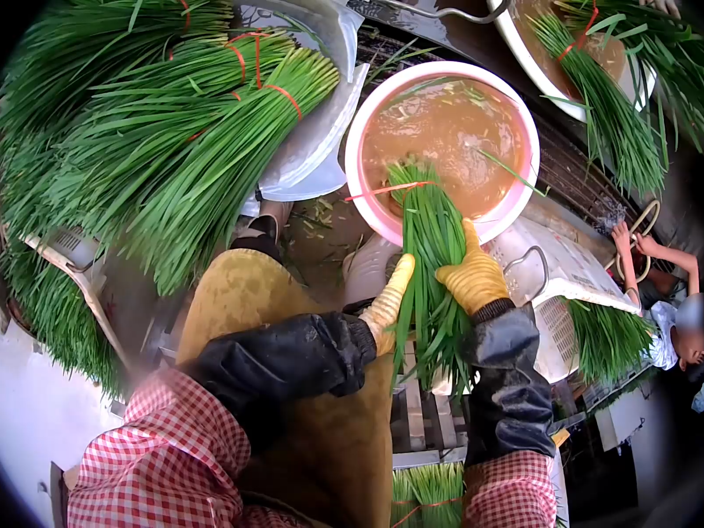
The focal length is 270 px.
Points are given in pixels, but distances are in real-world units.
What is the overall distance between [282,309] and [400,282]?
0.601 feet

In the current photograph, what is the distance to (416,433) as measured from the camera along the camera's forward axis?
659 millimetres

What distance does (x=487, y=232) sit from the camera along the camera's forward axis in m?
0.513

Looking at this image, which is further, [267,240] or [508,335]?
[267,240]

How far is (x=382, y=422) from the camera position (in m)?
0.399

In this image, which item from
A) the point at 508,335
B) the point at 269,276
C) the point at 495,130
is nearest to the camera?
the point at 508,335

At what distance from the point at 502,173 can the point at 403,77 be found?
11.28 inches

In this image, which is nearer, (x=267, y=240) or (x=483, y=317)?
(x=483, y=317)

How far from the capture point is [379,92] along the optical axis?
375 mm

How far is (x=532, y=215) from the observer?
2.320 feet

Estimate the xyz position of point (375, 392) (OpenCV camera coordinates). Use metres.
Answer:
(0.038, 0.218, 0.419)

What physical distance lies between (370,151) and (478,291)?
1.064 ft

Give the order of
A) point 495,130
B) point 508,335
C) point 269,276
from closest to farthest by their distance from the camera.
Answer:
1. point 508,335
2. point 269,276
3. point 495,130

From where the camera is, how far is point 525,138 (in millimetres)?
412

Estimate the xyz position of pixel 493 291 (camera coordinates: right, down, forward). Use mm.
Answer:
(169, 33, 291)

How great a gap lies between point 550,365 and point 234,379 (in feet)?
3.822

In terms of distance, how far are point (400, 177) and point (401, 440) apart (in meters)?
0.715

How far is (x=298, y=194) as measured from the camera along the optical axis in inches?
16.79

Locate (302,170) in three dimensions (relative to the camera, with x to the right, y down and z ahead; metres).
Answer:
(-0.081, -0.149, 0.410)

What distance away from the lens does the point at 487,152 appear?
1.533 feet

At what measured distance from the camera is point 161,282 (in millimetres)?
381

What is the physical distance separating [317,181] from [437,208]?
0.194 metres
